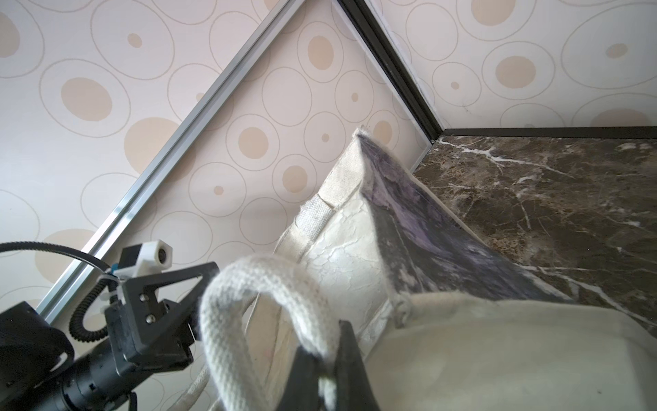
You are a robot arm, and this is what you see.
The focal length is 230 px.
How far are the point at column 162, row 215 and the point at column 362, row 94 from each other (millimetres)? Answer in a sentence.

That's roughly 482 millimetres.

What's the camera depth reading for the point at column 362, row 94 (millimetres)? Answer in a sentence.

The point at column 362, row 94 sits about 536 millimetres away.

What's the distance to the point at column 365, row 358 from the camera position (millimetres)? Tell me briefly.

Roughly 120 millimetres.

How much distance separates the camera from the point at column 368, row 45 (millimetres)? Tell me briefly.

Roughly 497 millimetres.

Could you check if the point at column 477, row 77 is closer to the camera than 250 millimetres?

no

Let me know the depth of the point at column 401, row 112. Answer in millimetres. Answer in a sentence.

I'd estimate 590 millimetres.

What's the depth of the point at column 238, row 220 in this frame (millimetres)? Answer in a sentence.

That's 488 millimetres.

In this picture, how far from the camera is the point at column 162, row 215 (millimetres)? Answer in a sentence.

I'd say 428 millimetres.

